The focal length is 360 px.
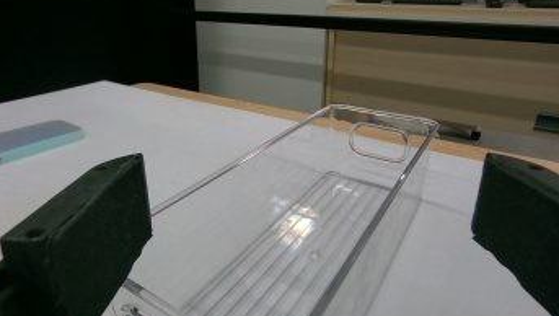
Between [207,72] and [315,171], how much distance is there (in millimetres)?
1696

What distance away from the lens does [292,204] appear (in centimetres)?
30.7

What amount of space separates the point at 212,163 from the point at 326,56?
126.6 centimetres

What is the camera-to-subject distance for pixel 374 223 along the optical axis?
16.6 cm

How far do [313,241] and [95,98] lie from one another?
0.516 m

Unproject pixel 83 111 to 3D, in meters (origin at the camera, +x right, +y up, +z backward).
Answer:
(-0.302, 0.072, -0.542)

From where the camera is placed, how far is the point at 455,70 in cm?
128.3

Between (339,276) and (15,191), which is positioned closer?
(339,276)

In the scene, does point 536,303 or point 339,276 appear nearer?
point 339,276

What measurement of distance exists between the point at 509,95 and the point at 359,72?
1.820ft

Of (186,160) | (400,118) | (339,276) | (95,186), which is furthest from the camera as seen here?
(186,160)

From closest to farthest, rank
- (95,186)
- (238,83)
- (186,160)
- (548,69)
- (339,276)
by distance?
(95,186) < (339,276) < (186,160) < (548,69) < (238,83)

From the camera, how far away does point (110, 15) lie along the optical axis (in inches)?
53.59

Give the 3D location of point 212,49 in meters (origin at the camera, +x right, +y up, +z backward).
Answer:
(-0.347, 0.565, -1.823)

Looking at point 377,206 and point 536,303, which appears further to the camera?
point 377,206

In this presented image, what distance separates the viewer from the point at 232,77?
183.3 cm

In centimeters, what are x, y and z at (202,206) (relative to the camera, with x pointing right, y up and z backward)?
(-4.4, -2.8, -20.6)

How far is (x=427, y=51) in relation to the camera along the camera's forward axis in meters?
1.305

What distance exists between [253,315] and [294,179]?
12.2cm

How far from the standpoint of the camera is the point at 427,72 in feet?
4.391

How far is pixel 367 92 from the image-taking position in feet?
4.933

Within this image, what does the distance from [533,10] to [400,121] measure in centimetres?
107.4

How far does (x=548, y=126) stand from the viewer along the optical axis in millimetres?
1196
